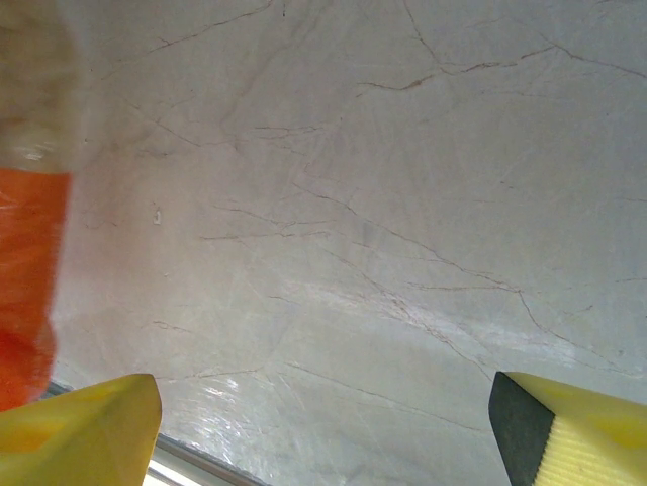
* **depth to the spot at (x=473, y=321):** 164 mm.
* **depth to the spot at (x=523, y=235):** 148 mm.
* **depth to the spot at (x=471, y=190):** 152 mm.
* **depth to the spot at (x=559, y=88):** 131 mm.
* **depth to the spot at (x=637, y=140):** 126 mm.
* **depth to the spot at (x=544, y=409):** 72 mm.
